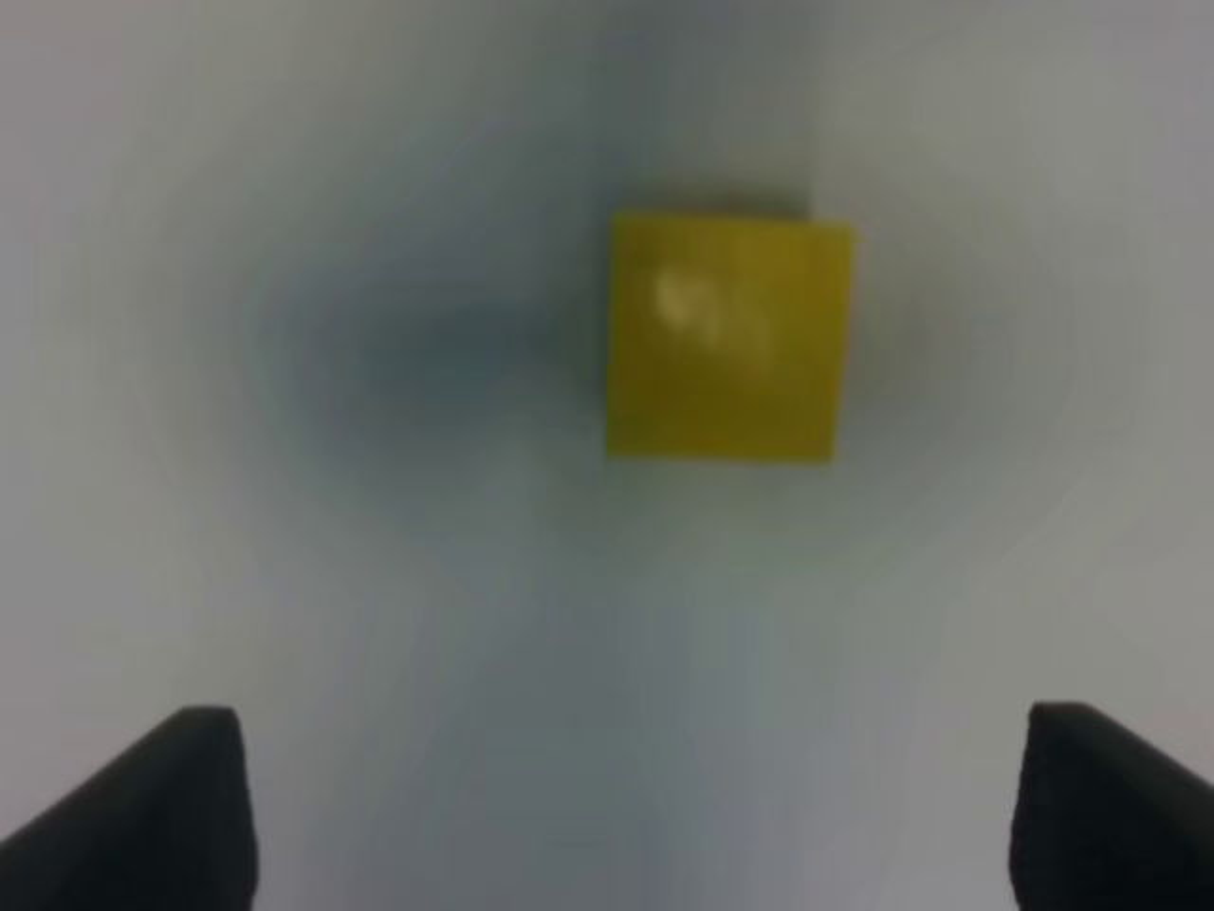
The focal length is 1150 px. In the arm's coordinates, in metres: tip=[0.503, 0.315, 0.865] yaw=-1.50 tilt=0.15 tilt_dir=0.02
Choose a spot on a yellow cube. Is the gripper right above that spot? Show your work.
Yellow cube: pixel (729, 340)
Spot straight below the gripper: (626, 463)
Offset right in the image ~ 0.016 m
Offset up in the image ~ 0.032 m
Image right, in the arm's axes = (cos(yaw), sin(yaw)) = (cos(-1.50), sin(-1.50)) = (0.071, -0.997)
Image up, in the arm's axes = (-sin(yaw), cos(yaw)) = (0.997, 0.071)
Move = offset right * image right + offset up * image up = 0.016 * (0.071, -0.997) + 0.032 * (0.997, 0.071) = (0.033, -0.014) m
Goal = tip + move = (0.503, 0.315) + (0.033, -0.014) = (0.536, 0.301) m
Distance to move = sqrt(0.033**2 + (-0.014)**2) = 0.036 m
Lined up (within 0.02 m)? 0.036 >= 0.02, so no
